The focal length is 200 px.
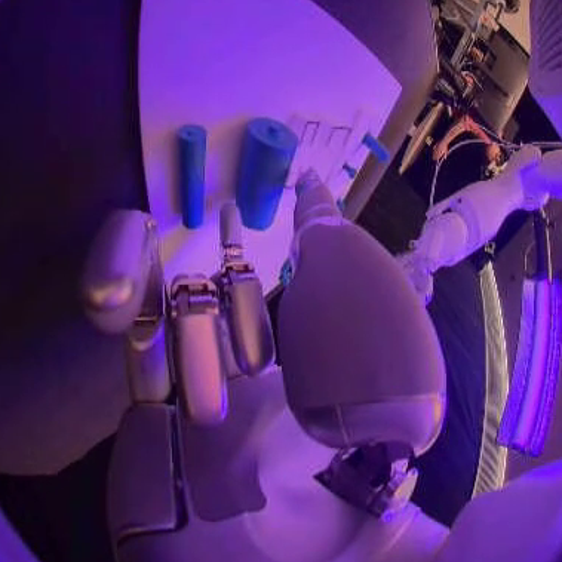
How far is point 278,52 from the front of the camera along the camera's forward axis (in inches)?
3.39

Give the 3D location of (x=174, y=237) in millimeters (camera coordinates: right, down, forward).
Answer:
(-75, -23, 127)

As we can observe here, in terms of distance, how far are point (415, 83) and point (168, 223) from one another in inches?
19.81

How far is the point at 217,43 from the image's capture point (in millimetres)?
63

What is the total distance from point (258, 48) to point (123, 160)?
0.280 ft

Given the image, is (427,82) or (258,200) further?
(427,82)

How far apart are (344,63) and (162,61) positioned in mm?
149

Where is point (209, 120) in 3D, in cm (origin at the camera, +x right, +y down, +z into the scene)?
(-3.9, -6.9, 9.0)

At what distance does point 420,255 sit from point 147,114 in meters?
0.45

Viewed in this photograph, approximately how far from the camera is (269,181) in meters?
0.12

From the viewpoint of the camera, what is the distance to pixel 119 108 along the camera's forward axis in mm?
54

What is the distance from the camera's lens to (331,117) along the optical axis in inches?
6.55

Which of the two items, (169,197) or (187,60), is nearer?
(187,60)

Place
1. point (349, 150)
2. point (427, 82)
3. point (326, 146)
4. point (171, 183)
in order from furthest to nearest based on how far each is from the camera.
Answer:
1. point (427, 82)
2. point (349, 150)
3. point (326, 146)
4. point (171, 183)

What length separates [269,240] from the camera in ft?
0.82

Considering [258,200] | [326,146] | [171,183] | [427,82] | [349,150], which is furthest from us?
[427,82]

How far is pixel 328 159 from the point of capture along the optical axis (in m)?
0.19

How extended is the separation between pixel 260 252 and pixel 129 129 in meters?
0.20

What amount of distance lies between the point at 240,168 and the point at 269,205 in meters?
0.03

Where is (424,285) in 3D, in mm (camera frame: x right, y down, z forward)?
(278, 13, 331)

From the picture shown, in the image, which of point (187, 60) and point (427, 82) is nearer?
point (187, 60)

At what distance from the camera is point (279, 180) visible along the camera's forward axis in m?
0.12

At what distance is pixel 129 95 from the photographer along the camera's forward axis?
5.4 cm
